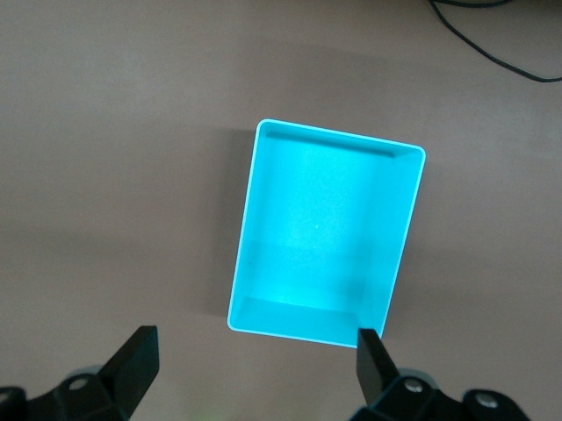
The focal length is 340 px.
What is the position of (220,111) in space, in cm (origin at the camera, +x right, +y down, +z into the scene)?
(-10.2, -16.4, 55.6)

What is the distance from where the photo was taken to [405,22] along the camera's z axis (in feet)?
1.760

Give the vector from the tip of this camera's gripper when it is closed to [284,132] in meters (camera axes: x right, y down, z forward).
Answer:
(0.012, -0.186, 0.380)

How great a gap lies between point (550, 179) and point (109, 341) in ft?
2.756

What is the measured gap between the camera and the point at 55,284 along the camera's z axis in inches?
23.75

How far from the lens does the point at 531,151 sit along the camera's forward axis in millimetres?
575

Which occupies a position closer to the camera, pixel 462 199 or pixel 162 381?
pixel 462 199

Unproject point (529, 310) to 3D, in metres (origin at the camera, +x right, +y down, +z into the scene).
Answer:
(0.456, 0.184, 0.624)

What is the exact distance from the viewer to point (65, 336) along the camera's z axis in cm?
62.1

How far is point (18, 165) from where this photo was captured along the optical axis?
56.6cm

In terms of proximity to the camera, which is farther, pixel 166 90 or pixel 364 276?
pixel 364 276

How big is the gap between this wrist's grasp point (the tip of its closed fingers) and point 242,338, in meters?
0.499

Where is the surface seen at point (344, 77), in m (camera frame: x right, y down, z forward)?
(0.100, -0.218, 0.549)

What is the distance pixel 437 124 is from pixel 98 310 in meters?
0.679

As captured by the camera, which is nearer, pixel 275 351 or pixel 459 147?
pixel 459 147

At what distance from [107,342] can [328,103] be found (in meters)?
0.585

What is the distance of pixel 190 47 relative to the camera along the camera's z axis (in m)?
0.538

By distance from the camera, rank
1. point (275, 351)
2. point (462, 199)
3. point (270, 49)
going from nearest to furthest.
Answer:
point (270, 49) → point (462, 199) → point (275, 351)

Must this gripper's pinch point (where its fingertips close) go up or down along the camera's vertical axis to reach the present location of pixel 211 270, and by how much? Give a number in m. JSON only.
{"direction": "down", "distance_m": 0.044}

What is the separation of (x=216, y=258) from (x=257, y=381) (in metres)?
0.255

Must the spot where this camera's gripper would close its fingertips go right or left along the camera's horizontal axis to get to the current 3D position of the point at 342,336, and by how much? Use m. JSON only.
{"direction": "right", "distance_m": 0.104}

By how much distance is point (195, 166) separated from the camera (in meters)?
0.571

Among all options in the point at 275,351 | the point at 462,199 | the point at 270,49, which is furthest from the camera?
the point at 275,351

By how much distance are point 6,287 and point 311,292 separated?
545mm

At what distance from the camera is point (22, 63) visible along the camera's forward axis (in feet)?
1.767

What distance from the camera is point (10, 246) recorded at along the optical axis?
589mm

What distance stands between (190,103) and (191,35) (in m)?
0.105
